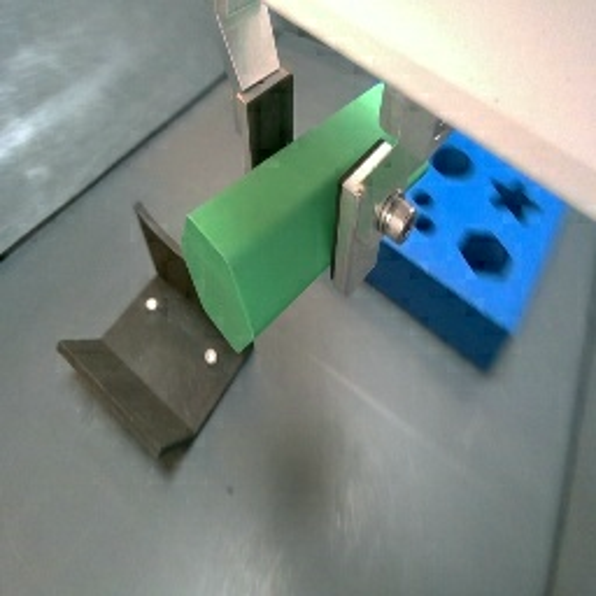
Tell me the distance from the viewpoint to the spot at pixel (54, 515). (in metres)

0.265

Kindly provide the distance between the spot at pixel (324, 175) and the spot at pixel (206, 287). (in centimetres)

4.8

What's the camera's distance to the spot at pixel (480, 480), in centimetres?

27.2

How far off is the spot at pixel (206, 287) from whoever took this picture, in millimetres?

121

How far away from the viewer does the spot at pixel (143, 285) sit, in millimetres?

364

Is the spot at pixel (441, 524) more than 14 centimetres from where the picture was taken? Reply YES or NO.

YES

